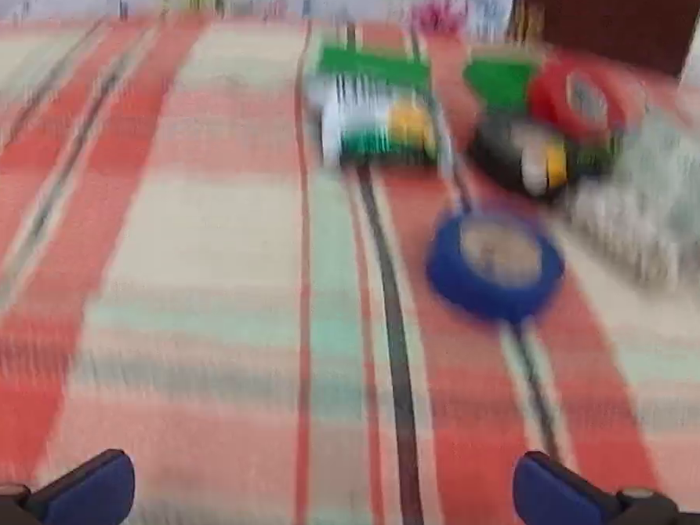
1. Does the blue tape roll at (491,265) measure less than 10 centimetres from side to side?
yep
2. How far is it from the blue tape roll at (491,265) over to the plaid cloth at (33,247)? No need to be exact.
17 centimetres
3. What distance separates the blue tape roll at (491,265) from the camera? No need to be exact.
20 centimetres
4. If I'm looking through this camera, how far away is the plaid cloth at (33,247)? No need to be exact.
21 centimetres
